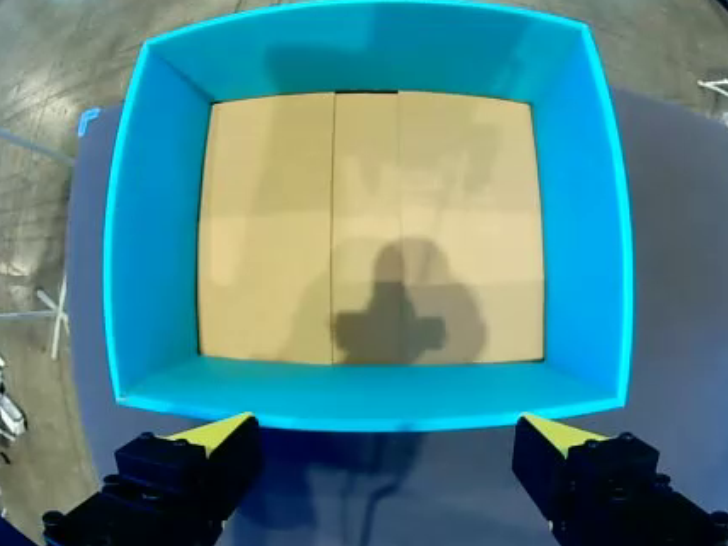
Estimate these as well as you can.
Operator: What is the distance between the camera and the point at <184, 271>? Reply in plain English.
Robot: Maybe 32.9 centimetres.
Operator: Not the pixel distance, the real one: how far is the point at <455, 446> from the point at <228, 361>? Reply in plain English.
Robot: They're about 24.6 centimetres apart.
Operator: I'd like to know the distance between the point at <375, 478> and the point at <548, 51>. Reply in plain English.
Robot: Approximately 44.8 centimetres.
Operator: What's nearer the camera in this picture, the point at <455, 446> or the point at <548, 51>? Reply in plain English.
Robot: The point at <548, 51>.
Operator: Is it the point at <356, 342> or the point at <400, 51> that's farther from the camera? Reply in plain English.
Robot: The point at <356, 342>, by depth.
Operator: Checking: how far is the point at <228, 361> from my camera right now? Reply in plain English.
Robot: I'd estimate 33.3 centimetres.
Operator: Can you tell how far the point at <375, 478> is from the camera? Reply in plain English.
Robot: About 33.8 centimetres from the camera.
